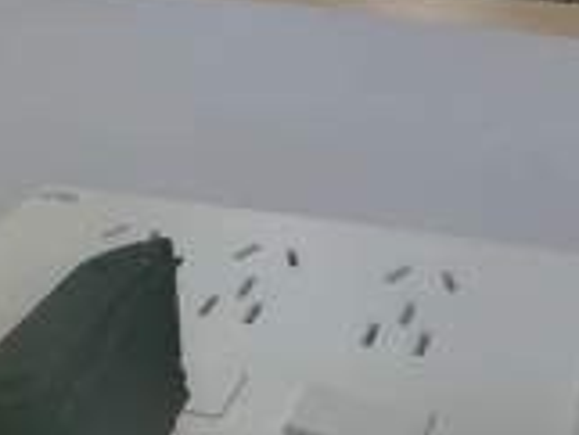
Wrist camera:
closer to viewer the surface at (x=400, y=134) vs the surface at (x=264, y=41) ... The surface at (x=400, y=134).
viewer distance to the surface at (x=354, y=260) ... 210 millimetres.
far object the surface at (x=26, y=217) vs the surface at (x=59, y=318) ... The surface at (x=26, y=217).
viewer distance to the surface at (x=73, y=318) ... 84 millimetres.
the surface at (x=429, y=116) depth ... 326 millimetres.
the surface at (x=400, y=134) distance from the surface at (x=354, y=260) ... 120 millimetres.
